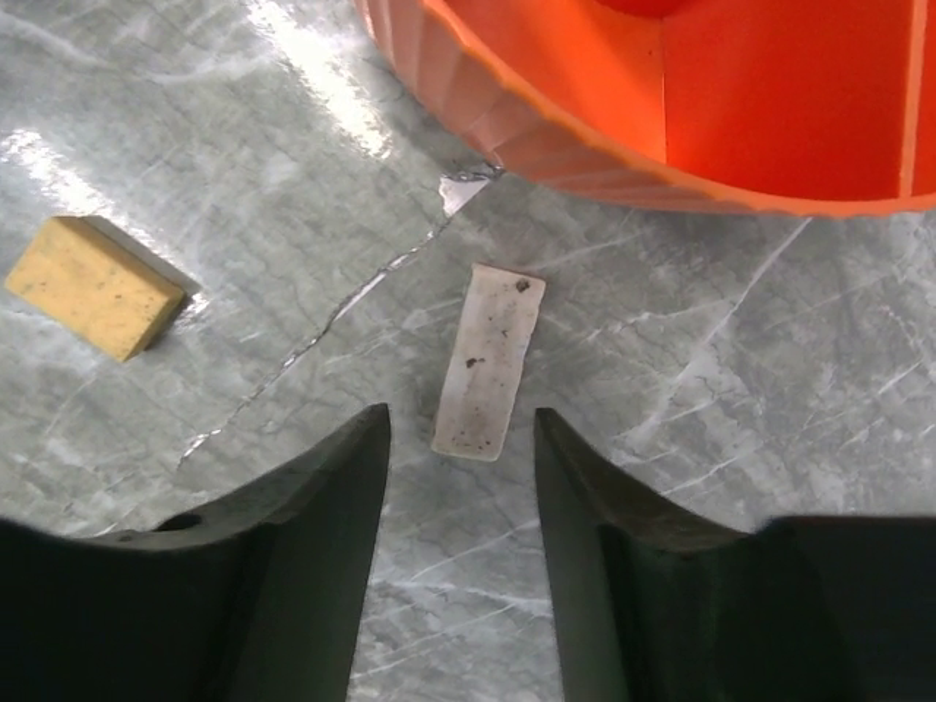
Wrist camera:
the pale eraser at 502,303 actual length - 5 cm.
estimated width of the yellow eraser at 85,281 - 2 cm.
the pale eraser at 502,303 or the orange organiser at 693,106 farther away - The pale eraser.
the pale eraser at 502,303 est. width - 2 cm.
